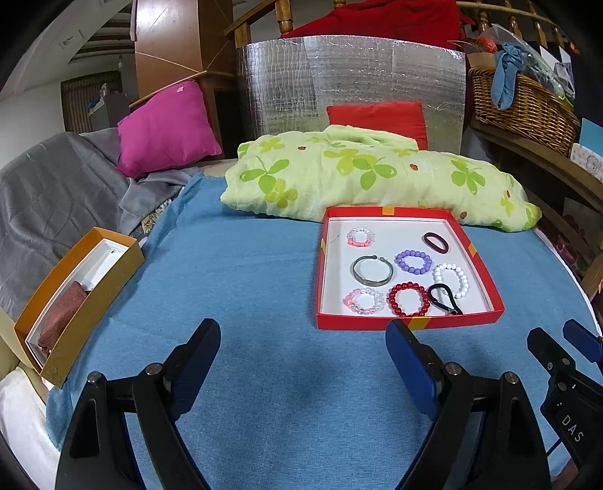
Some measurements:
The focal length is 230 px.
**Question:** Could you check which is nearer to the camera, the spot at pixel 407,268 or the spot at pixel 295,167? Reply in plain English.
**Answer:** The spot at pixel 407,268 is closer to the camera.

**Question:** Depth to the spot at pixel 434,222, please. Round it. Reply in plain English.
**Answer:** 43 cm from the camera.

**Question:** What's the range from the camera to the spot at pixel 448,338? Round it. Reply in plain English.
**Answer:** Somewhere near 24 cm.

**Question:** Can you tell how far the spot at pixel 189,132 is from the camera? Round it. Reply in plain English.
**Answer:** It's 62 cm away.

